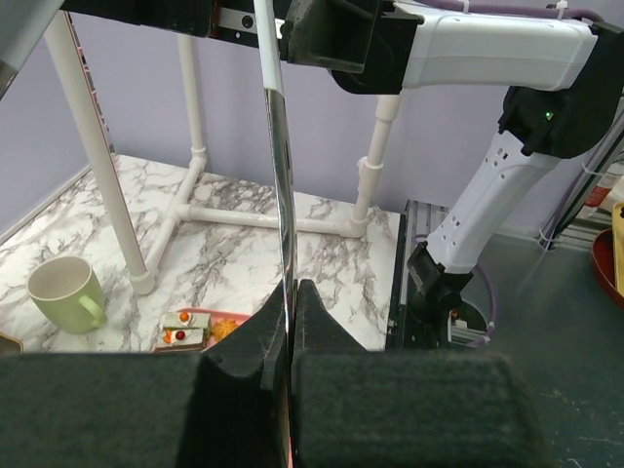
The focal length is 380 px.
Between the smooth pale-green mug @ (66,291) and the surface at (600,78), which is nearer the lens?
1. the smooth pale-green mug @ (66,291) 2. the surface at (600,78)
2
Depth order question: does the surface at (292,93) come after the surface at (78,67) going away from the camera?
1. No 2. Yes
2
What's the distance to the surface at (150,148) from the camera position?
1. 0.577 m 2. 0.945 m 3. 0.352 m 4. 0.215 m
2
